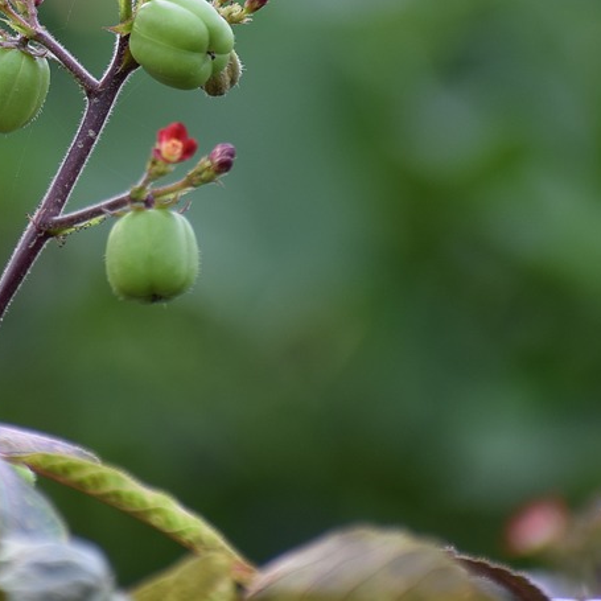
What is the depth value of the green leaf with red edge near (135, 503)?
30.1 cm
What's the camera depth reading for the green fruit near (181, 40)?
31.4 cm
